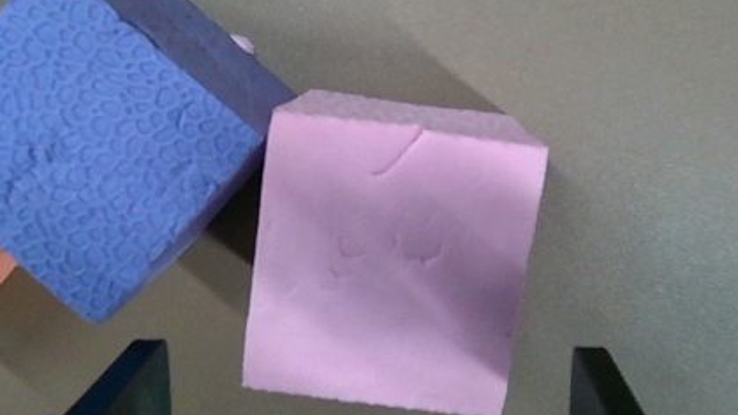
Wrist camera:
Query: Need the left-right offset of the blue block at (x=97, y=125) wrt the fingertips. Use inches. Tell me briefly.
Result: Probably 2.2 inches to the left.
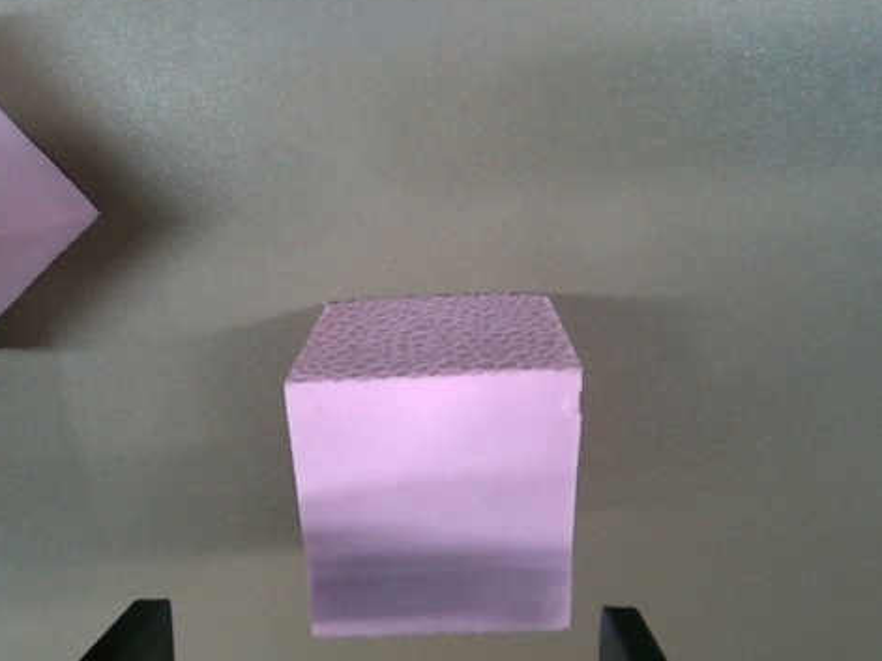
Query: Need the left-right offset of the pink block at (x=433, y=407) wrt the fingertips. Use inches. Tell me briefly.
Result: Probably 0.4 inches to the right.
